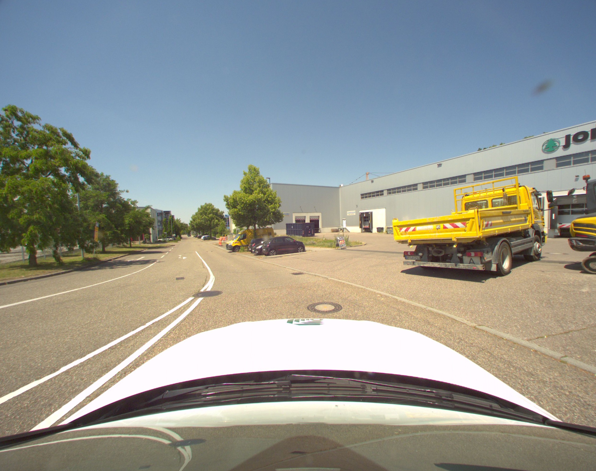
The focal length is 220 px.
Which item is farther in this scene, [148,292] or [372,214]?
[372,214]

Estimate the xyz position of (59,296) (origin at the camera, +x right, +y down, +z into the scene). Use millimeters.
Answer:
(-6867, 1745, 6309)

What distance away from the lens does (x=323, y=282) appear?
747 centimetres

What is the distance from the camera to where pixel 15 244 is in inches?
471

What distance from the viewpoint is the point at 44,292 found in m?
6.95

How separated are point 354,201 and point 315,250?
3557 cm

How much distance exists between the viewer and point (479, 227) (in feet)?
18.4

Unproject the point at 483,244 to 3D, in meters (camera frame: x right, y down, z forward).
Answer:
(5.17, 0.29, 6.36)

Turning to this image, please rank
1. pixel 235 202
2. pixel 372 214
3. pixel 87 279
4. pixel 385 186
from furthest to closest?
pixel 372 214 → pixel 385 186 → pixel 235 202 → pixel 87 279

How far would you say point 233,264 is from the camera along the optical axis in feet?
46.0

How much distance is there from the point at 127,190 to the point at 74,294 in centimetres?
2449

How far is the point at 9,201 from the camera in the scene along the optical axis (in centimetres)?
1181

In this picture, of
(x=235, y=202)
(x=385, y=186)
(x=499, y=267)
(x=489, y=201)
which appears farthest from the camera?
(x=385, y=186)

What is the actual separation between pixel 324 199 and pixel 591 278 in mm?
50184

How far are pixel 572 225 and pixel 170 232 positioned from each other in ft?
284

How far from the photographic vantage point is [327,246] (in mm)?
21247

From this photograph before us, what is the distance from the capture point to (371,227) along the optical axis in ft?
154

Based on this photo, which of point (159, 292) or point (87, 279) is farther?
point (87, 279)

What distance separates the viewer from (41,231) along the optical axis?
1181 centimetres

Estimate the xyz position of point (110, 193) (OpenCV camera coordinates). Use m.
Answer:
(-21.16, -4.45, 24.66)

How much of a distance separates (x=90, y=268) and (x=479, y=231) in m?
19.8

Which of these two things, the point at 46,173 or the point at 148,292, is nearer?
the point at 148,292

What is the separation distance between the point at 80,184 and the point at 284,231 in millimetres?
36299
